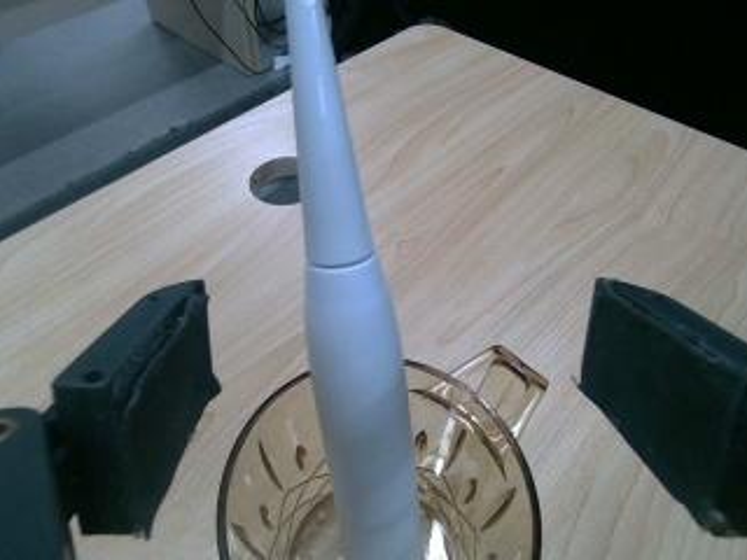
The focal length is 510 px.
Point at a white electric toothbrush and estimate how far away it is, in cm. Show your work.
Location: (351, 323)
Opposite edges: (306, 286), (380, 276)
Apparent span = √((380 - 306)² + (286 - 276)²) = 75 px
True span ≈ 1.7 cm
Distance from the camera = focal length · true span / apparent span = 510 · 1.7 / 75 = 11.6 cm
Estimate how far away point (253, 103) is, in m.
1.502
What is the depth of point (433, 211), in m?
0.323
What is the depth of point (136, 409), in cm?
6.9
